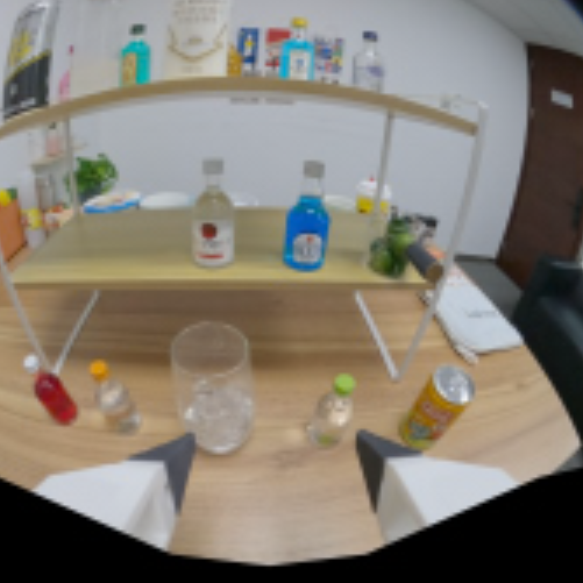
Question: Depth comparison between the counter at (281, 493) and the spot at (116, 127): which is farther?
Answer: the spot at (116, 127)

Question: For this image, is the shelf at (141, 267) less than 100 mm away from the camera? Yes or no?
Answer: no

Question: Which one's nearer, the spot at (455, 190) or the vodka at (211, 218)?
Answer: the vodka at (211, 218)

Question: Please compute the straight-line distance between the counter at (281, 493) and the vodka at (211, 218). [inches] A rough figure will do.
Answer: 10 in

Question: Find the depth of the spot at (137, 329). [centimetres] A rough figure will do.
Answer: 42 cm

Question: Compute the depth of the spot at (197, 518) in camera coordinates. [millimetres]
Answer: 215 mm

